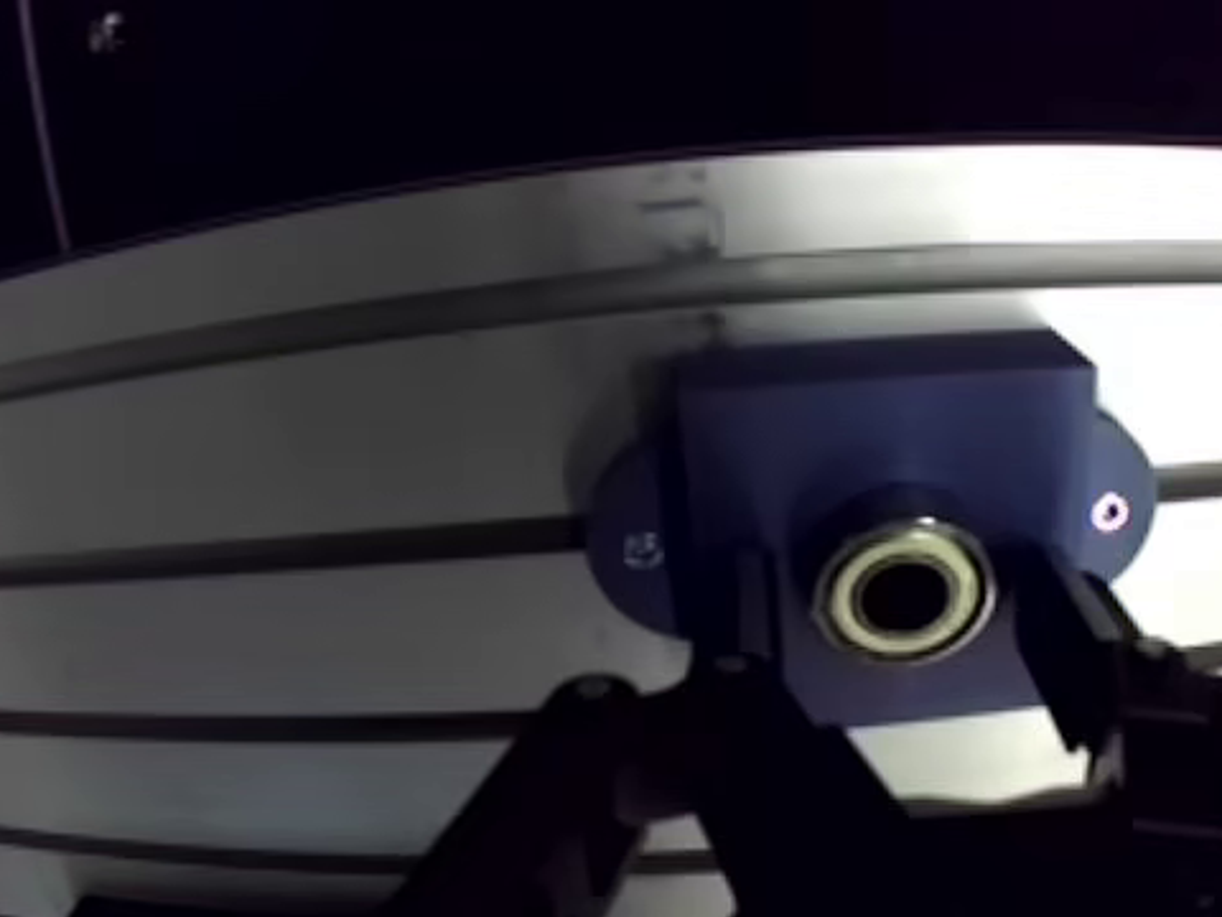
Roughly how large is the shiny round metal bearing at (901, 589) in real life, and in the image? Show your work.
Physical size ≈ 3.3 cm
Opposite edges: (815, 589), (994, 589)
Apparent size = 994 − 815 = 179 px
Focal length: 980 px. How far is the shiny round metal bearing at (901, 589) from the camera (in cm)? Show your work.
Depth = focal length × physical size / apparent size = 980 × 3.3 / 179 = 18.1 cm
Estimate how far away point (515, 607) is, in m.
0.210
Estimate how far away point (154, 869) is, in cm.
25.1
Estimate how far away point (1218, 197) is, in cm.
17.4
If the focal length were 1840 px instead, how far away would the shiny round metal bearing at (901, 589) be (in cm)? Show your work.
Depth = focal length × physical size / apparent size = 1840 × 3.3 / 179 = 33.9 cm
